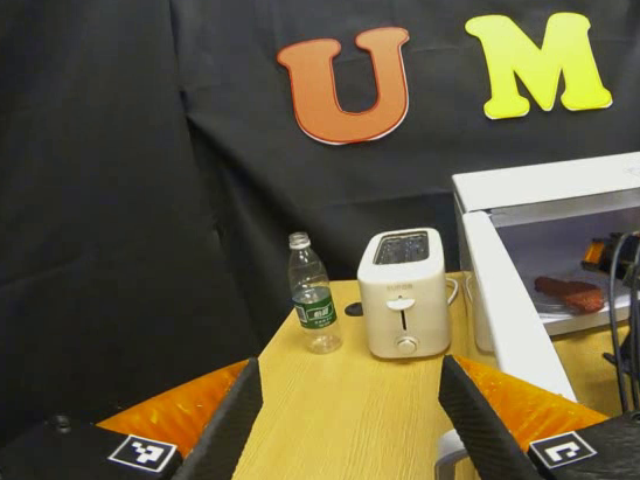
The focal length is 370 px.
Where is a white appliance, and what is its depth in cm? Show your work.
Location: (400, 275)
Edges: (362, 298), (444, 289)
Size in pixels = sqrt((444 - 362)**2 + (298 - 289)**2) = 82 px
Actual size ~ 10.7 cm
Depth = focal length * actual size / size in pixels = 370 * 10.7 / 82 = 48.3 cm
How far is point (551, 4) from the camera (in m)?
0.717
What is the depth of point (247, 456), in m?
0.306
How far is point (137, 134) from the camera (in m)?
0.679
